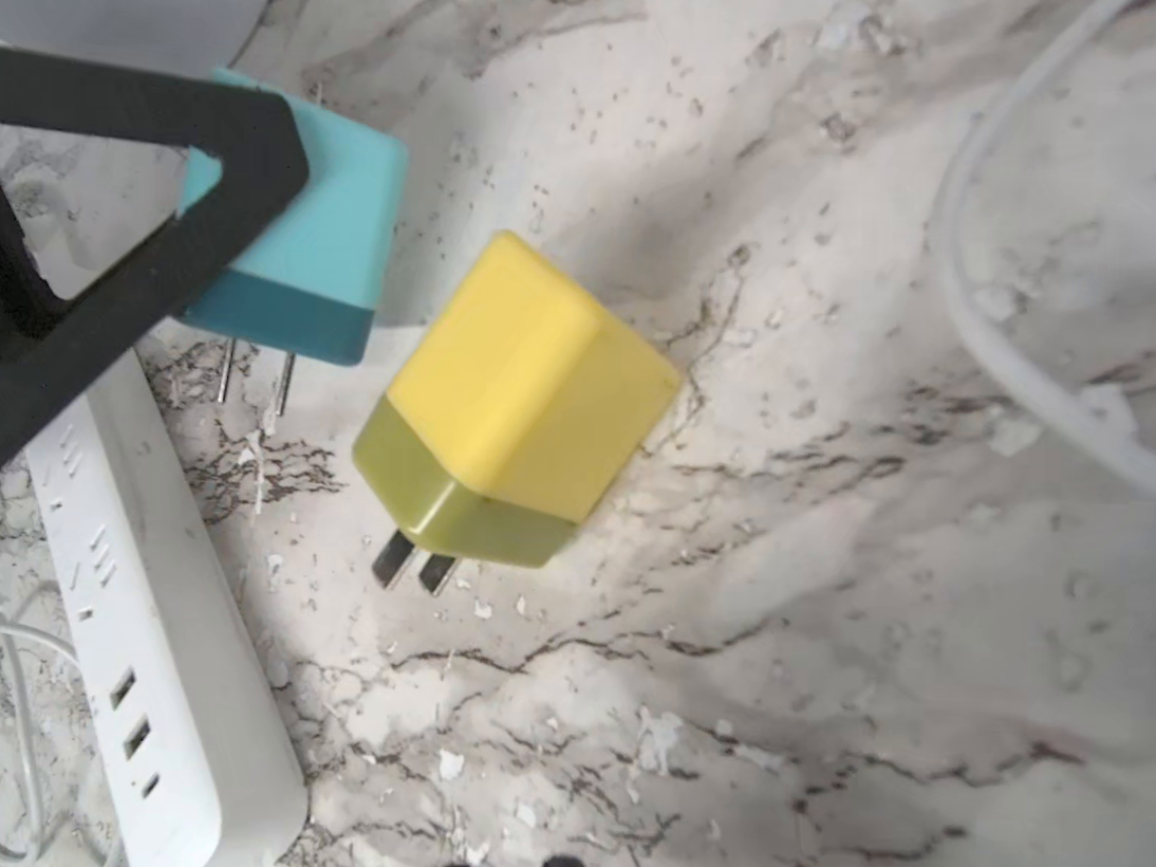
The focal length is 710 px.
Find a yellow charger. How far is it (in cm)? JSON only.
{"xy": [532, 390], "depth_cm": 10.4}
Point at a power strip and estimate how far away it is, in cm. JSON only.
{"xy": [193, 742], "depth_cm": 16.6}
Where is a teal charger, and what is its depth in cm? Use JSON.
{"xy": [292, 298], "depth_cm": 13.5}
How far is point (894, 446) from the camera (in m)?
0.11
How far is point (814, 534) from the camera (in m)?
0.12
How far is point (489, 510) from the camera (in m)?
0.11
